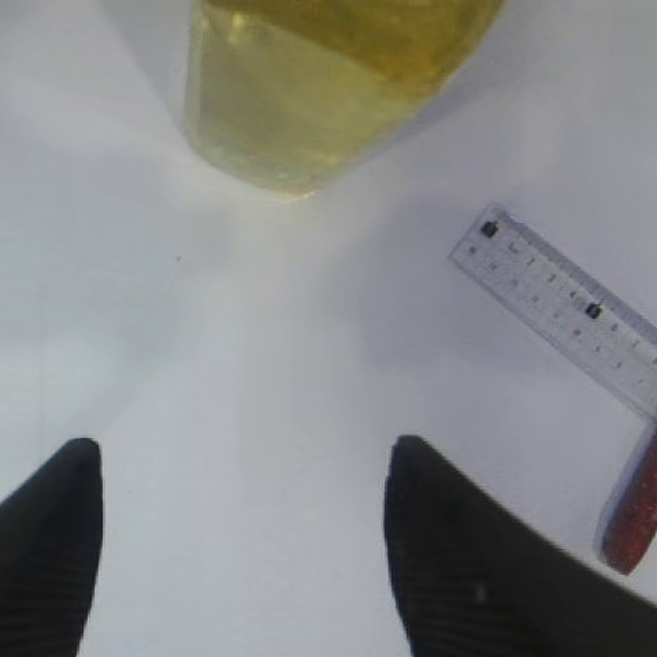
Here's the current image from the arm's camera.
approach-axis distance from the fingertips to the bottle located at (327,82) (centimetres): 5.2
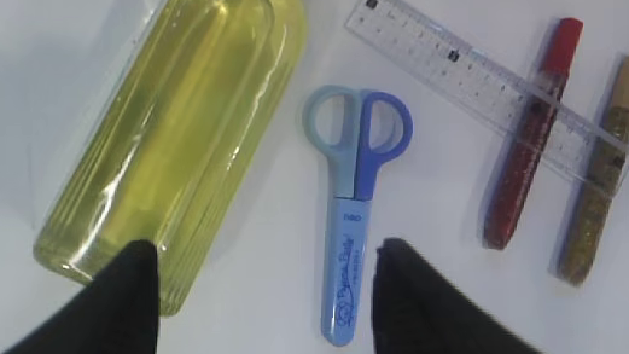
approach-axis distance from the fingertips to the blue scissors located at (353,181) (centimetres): 15.6
